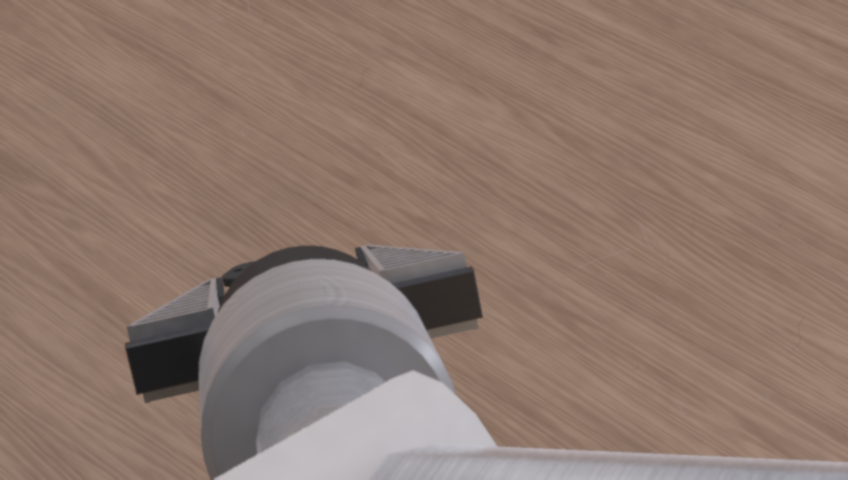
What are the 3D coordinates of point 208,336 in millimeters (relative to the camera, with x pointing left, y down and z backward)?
(65, 29, -523)

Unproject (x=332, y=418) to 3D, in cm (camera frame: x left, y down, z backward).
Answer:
(2.1, 4.2, -40.8)

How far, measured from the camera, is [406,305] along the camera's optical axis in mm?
517

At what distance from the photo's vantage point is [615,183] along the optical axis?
48.35 inches

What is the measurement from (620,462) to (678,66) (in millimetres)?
1003

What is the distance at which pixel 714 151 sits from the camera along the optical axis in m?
1.258

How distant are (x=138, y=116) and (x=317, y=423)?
88.5 centimetres

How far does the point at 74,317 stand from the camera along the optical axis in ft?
3.659

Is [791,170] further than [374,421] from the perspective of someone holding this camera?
Yes

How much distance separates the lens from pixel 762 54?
1346 millimetres

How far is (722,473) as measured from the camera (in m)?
0.338

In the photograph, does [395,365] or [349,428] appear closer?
[349,428]

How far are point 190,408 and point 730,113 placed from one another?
0.477 m

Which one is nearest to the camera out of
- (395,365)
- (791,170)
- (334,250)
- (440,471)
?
(440,471)

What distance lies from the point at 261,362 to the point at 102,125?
816mm

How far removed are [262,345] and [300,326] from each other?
0.45 inches

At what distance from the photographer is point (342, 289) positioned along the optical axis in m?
0.493

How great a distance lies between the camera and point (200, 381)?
0.509m

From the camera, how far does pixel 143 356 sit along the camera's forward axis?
57.6 centimetres

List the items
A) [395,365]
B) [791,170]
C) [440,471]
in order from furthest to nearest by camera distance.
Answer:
[791,170] > [395,365] > [440,471]

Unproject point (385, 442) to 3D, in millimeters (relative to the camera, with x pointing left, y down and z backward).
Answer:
(9, 46, -397)

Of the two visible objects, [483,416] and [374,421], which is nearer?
[374,421]

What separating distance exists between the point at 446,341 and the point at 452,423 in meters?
0.708
